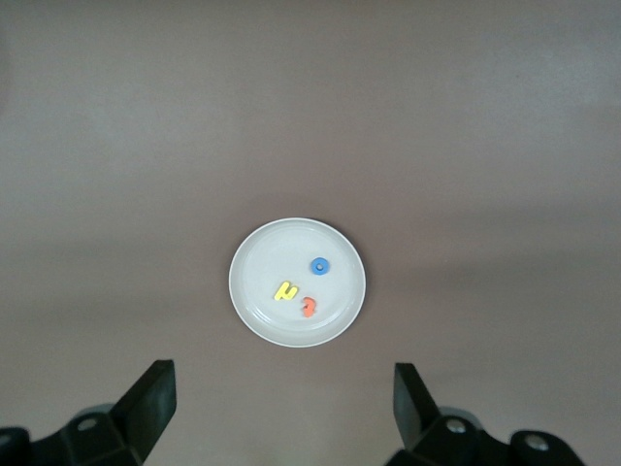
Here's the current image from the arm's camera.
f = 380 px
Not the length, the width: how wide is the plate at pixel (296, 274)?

198mm

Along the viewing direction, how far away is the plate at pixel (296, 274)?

561mm

